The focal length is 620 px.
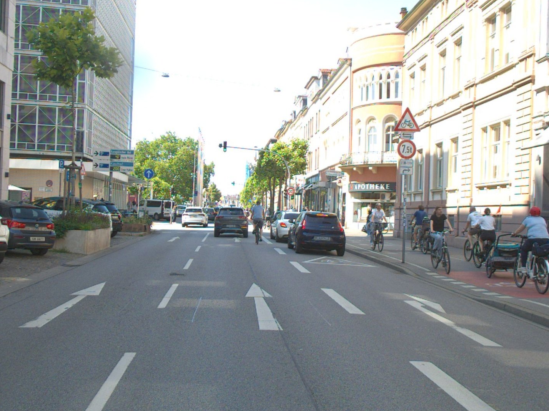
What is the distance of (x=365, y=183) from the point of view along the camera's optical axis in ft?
166

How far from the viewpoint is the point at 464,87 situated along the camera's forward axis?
91.1ft

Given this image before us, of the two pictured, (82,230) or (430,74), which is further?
(430,74)

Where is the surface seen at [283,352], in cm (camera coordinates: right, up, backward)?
(9, -152, -672)

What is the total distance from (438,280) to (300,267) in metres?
3.61

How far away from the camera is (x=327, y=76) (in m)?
67.2

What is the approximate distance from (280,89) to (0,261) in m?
31.7

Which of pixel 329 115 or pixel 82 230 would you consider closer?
pixel 82 230

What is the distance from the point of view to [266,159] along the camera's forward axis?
56765mm

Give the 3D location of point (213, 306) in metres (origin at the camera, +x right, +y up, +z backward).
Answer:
(-0.96, -1.51, -9.72)

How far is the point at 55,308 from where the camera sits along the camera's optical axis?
30.5ft

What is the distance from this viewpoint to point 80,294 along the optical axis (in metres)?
10.8

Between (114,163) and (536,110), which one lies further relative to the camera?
(114,163)

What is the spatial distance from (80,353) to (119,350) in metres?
0.43

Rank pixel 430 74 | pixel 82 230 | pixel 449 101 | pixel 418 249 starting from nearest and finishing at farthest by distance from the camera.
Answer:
pixel 82 230 → pixel 418 249 → pixel 449 101 → pixel 430 74

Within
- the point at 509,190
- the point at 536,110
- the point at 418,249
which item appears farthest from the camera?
the point at 418,249

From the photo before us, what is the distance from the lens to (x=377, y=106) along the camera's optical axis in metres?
50.0

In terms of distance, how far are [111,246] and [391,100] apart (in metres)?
31.9

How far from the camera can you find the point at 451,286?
14.4 metres

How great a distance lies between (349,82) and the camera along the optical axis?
2099 inches

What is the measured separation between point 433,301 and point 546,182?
1098 centimetres

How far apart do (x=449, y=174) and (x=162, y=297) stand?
2163cm

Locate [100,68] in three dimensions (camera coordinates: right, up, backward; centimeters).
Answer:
(-591, 443, -2086)
